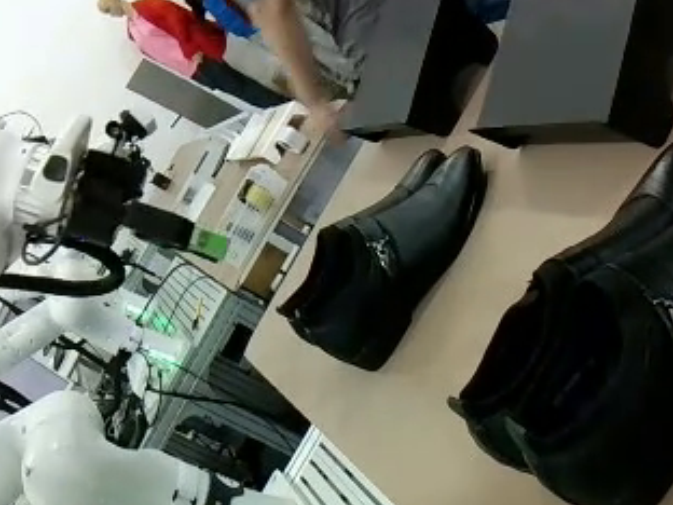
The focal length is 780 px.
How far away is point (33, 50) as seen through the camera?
3.500 metres

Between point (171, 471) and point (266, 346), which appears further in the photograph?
point (266, 346)

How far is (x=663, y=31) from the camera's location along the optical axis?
0.606m

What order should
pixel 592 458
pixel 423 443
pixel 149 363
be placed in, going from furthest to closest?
pixel 149 363, pixel 423 443, pixel 592 458

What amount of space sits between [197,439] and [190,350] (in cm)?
53.8

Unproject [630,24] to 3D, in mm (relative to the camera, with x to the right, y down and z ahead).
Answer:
(237, -192, 591)

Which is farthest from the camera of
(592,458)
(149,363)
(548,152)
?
(149,363)

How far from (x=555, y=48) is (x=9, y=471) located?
79.7cm

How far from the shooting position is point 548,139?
749 mm

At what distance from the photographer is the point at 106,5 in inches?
139.68

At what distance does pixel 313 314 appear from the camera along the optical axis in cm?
82.3

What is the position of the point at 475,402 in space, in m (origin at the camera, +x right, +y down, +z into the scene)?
(0.090, 0.095, 0.491)

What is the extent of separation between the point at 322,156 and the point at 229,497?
50.71 inches

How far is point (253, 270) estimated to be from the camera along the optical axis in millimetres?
2109

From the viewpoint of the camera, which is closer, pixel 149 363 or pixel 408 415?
pixel 408 415

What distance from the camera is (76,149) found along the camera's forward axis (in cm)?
72.4

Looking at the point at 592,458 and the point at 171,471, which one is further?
the point at 171,471

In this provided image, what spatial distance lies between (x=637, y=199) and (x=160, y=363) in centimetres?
193.8

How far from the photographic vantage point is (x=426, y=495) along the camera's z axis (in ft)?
2.080

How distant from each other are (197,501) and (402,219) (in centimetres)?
48.3

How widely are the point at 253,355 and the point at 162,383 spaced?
1056 mm

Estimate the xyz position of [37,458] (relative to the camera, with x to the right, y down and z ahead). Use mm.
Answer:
(-371, 246, 891)

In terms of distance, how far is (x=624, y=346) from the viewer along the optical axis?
1.343 ft
